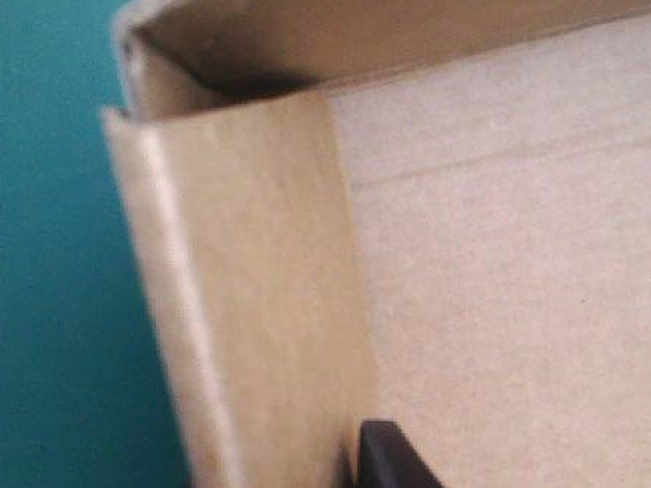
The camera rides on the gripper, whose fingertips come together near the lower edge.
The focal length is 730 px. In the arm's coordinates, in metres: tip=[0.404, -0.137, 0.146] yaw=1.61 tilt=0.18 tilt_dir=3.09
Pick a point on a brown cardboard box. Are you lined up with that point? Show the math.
Brown cardboard box: at (516, 248)
Where the gripper would land: (322, 475)
Error right in the image ≈ 0.044 m
Error up in the image ≈ 0.030 m
Image right, in the arm's axes = (cos(yaw), sin(yaw)) = (cos(1.61), sin(1.61)) = (-0.039, 0.999)
Image up, in the arm's axes = (-sin(yaw), cos(yaw)) = (-0.999, -0.039)
Move = error right * image right + error up * image up = 0.044 * (-0.039, 0.999) + 0.030 * (-0.999, -0.039) = (-0.032, 0.043) m
Target = tip + move = (0.404, -0.137) + (-0.032, 0.043) = (0.372, -0.094) m
Distance to move = sqrt((-0.032)^2 + 0.043^2) = 0.054 m
Lined up (within 0.02 m)? 0.054 >= 0.02, so no
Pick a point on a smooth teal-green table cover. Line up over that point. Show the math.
Smooth teal-green table cover: at (12, 453)
Where the gripper would land: (322, 475)
Error right in the image ≈ -0.077 m
Error up in the image ≈ -0.022 m (measured parallel to the ground, though from here the point appears above the landing spot)
Image right, in the arm's axes = (cos(yaw), sin(yaw)) = (cos(1.61), sin(1.61)) = (-0.039, 0.999)
Image up, in the arm's axes = (-sin(yaw), cos(yaw)) = (-0.999, -0.039)
Move = error right * image right + error up * image up = -0.077 * (-0.039, 0.999) + (-0.022) * (-0.999, -0.039) = (0.025, -0.076) m
Target = tip + move = (0.404, -0.137) + (0.025, -0.076) = (0.429, -0.213) m
Distance to move = sqrt(0.025^2 + (-0.076)^2) = 0.080 m
Already lined up (within 0.02 m)? 0.080 >= 0.02, so no
